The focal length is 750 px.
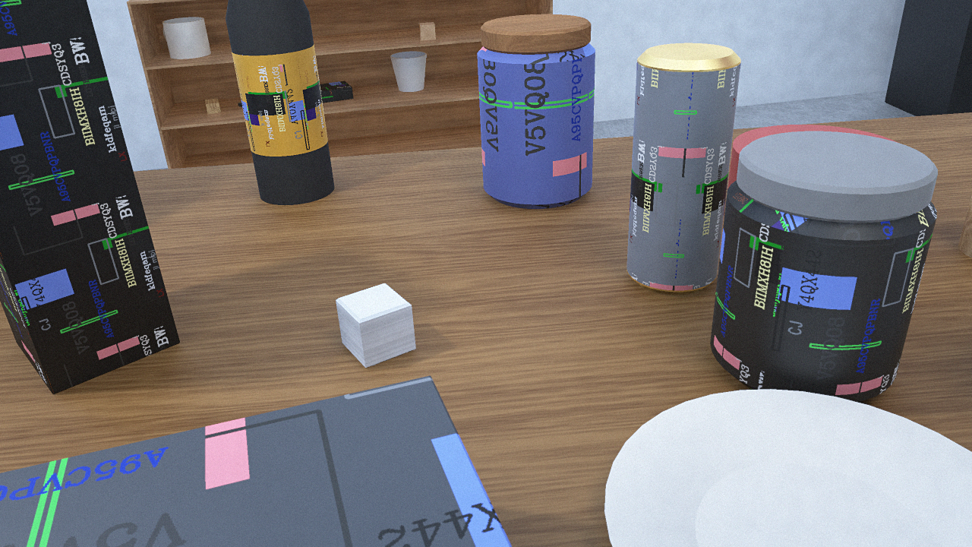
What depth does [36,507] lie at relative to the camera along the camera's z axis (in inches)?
8.54

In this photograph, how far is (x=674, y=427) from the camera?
30.8 cm

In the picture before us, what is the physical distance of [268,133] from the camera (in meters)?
0.560

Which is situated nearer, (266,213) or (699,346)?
(699,346)

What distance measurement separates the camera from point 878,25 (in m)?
3.004

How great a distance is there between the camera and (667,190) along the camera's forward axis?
40.3 cm

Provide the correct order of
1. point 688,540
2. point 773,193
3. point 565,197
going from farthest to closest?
point 565,197
point 773,193
point 688,540

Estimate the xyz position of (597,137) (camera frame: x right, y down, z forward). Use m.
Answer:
(0.409, -0.502, 2.749)

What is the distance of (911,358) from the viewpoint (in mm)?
369

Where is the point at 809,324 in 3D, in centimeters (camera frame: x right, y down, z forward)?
(13.7, 2.2, 31.5)

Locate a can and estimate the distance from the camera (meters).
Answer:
(680,164), 0.395 meters

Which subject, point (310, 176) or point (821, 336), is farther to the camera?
point (310, 176)

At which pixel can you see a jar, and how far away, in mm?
(537,109), 517 mm

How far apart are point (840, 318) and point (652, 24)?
2707 millimetres

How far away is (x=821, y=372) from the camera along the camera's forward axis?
32.3cm

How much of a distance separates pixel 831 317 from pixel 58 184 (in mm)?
347

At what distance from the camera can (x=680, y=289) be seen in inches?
16.87

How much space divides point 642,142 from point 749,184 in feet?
0.313

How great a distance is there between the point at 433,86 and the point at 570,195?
1396mm
